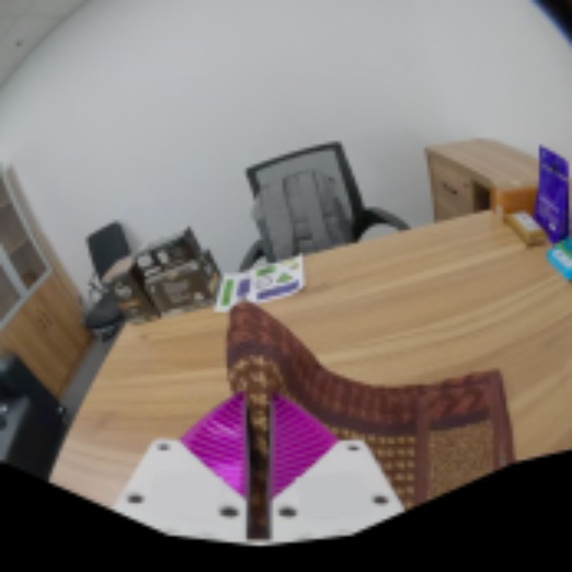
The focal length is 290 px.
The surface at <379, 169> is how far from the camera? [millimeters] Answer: about 1534 mm
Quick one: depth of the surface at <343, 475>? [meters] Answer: about 0.080 m
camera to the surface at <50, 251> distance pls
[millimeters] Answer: about 1757 mm
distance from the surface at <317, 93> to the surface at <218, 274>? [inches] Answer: about 49.0 in
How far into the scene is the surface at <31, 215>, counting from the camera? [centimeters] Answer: about 154.9 cm
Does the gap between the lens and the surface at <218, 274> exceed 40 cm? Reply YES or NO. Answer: YES
